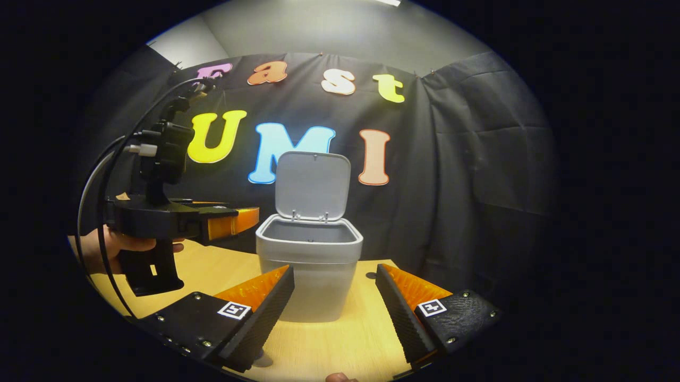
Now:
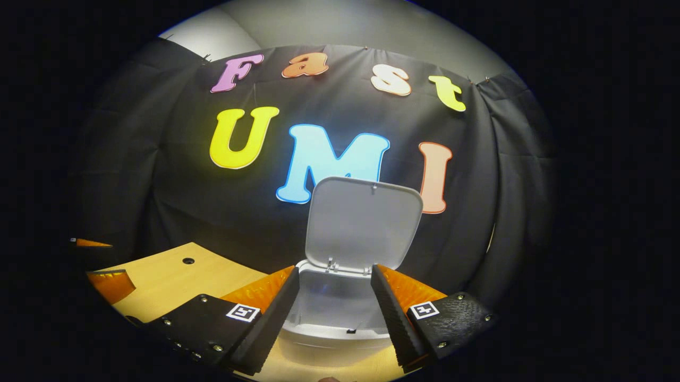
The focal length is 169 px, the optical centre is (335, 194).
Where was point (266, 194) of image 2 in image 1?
[240, 180]
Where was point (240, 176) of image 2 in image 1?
[217, 168]
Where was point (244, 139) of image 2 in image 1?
[218, 138]
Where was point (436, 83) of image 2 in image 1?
[379, 81]
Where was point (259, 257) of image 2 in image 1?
[239, 237]
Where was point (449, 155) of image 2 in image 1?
[387, 138]
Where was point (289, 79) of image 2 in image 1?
[254, 86]
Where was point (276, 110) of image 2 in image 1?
[244, 113]
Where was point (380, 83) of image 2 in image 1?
[329, 86]
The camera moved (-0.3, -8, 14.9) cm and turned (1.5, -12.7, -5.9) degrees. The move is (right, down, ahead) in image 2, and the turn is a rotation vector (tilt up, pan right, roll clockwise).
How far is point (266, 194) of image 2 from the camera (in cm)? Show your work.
Match in image 1: (240, 180)
Lens distortion: too large to triangulate
Depth by eye ≈ 54.9 cm
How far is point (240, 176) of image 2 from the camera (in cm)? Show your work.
Match in image 1: (217, 168)
Lens distortion: too large to triangulate
Depth by eye ≈ 55.0 cm
